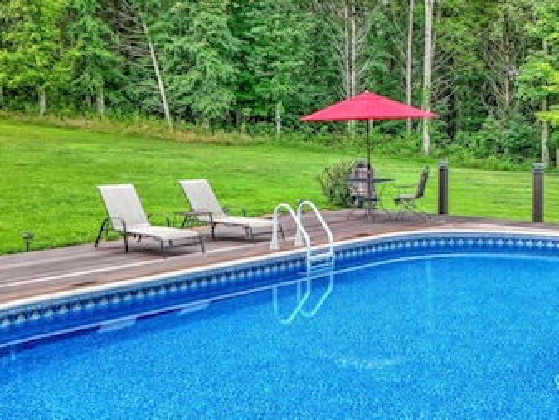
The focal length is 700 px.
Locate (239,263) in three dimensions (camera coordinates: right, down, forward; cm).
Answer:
(-41, 56, 747)

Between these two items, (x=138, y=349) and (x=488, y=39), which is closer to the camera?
(x=138, y=349)

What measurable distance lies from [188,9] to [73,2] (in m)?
3.50

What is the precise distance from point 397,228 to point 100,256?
13.1ft

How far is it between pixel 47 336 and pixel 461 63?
66.4 feet

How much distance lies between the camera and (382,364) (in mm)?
5182

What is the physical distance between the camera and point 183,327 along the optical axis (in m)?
6.34

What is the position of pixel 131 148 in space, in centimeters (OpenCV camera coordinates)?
(-361, -153, 1751)

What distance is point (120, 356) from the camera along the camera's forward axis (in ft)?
18.4

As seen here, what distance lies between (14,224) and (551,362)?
23.9 feet

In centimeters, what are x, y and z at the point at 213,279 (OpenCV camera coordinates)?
(-67, 71, 730)

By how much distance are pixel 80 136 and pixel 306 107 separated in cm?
778

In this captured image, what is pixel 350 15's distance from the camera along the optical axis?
2352 cm

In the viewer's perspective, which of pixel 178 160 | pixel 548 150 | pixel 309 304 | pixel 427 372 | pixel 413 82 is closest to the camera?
pixel 427 372

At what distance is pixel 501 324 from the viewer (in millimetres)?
6153

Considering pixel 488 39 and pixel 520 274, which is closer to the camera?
pixel 520 274

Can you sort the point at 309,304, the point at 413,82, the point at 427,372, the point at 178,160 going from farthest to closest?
the point at 413,82
the point at 178,160
the point at 309,304
the point at 427,372

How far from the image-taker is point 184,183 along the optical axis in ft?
30.4

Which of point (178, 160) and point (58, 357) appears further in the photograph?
point (178, 160)

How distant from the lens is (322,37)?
2412 centimetres

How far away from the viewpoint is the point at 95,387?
4919mm

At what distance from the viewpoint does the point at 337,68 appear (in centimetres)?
2399

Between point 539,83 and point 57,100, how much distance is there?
49.0 ft
